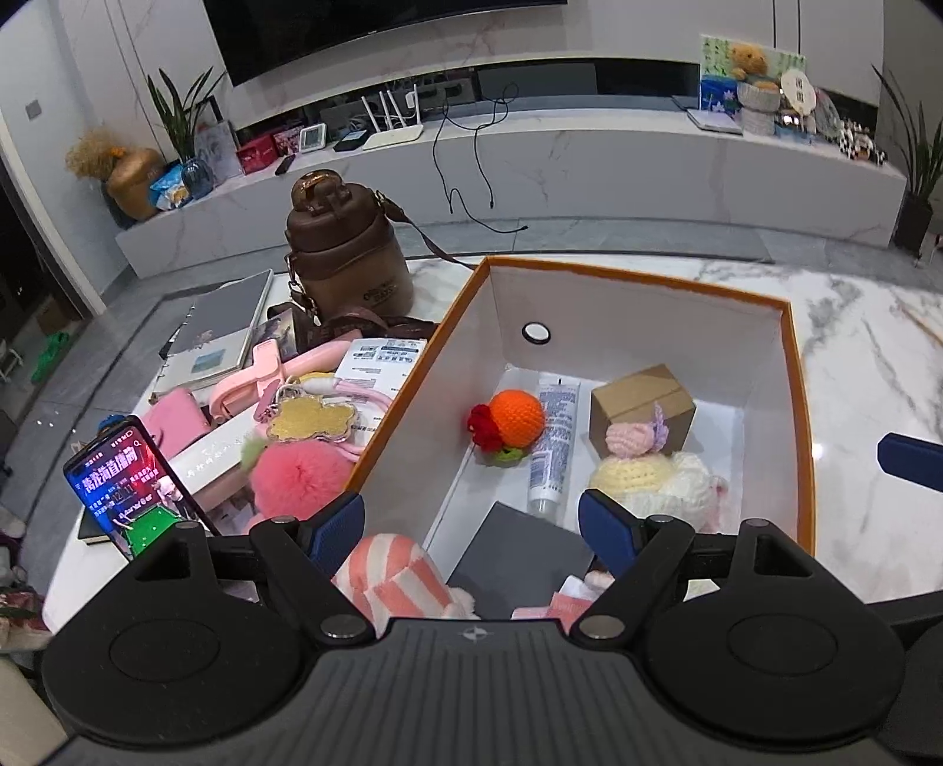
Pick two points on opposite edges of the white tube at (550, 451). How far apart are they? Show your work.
Physical size ~ 2.9 cm
Endpoints: (532, 449), (571, 454)
Apparent size = sqrt((571 - 532)**2 + (454 - 449)**2) = 39 px
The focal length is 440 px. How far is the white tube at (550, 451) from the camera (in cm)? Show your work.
Distance = focal length * physical size / apparent size = 440 * 2.9 / 39 = 32.7 cm
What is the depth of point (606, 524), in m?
0.12
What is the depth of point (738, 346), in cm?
26.7
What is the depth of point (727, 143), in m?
0.98
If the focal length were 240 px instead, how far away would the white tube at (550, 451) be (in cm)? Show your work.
Distance = focal length * physical size / apparent size = 240 * 2.9 / 39 = 17.8 cm
